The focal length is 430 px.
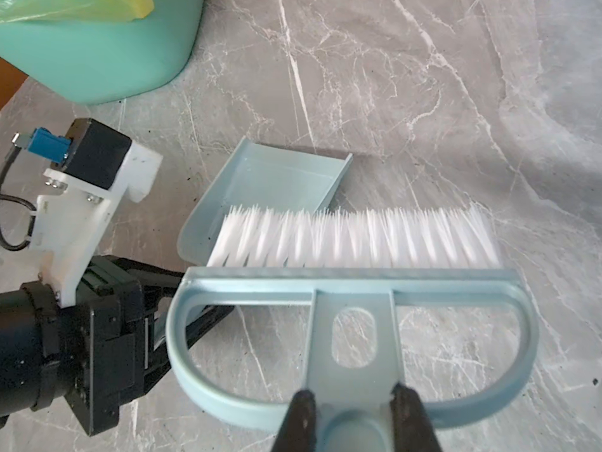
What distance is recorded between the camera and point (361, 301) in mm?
118

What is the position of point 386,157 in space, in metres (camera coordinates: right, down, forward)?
(0.070, -0.053, 0.338)

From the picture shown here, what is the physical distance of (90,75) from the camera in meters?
0.47

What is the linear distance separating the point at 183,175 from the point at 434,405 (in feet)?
1.20

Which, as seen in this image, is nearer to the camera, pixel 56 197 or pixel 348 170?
pixel 56 197

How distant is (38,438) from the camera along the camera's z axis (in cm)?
38.7

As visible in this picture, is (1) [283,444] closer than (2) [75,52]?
Yes

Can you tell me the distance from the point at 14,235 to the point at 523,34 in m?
0.54

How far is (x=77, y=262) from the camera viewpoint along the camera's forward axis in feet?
0.82

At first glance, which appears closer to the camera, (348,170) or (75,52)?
(348,170)

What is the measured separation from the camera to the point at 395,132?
0.34 metres

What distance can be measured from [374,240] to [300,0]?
1.296 feet

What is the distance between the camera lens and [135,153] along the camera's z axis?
25.7cm

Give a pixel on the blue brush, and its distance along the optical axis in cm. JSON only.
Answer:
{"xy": [354, 275], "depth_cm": 12.3}

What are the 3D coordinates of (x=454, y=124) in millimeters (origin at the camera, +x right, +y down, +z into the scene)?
(122, -76, 322)

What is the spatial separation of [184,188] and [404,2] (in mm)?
271

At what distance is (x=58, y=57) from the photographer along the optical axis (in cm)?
44.5

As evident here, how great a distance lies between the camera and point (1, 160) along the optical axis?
573 millimetres
